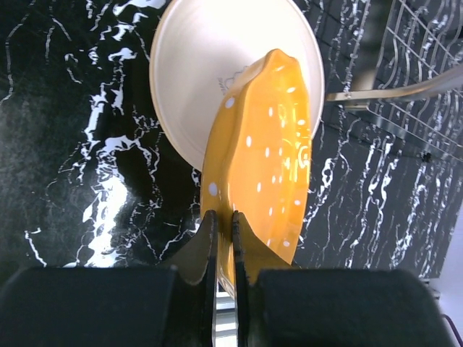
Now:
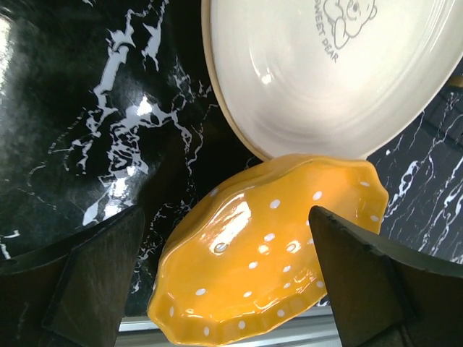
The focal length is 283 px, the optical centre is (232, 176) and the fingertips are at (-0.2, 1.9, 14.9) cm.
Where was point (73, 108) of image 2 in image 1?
[72, 143]
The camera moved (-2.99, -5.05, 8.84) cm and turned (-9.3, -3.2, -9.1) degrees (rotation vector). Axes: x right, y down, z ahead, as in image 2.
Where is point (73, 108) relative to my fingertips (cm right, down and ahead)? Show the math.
In image 1: (72, 143)
Lens distortion: small
With the camera's turn undone = (72, 143) rotated by (9.3, 3.2, 9.1) degrees = (97, 73)
Disparity in y = 73 − 108 = -35 px
Pixels from centre = 73 − 176 = -103 px
Depth = (focal length × move down − pixels from centre × move ahead) / disparity = (283 × (-5.05) − (-103) × 8.84) / (-35) = (-1429.15 − (-910.52)) / (-35) = -518.63 / (-35) = 14.8 cm
Right of the camera = (x − centre x) × depth / focal length = (73 − 232) × 14.8 / 283 = -8.3 cm
Down from the camera = (y − centre y) × depth / focal length = (108 − 176) × 14.8 / 283 = -3.6 cm
Offset = (right, down, depth) − fingertips = (-8.3, -3.6, 14.8) − (-0.2, 1.9, 14.9) = (-8.1, -5.5, -0.1) cm
Is that point where the fingertips would close? no
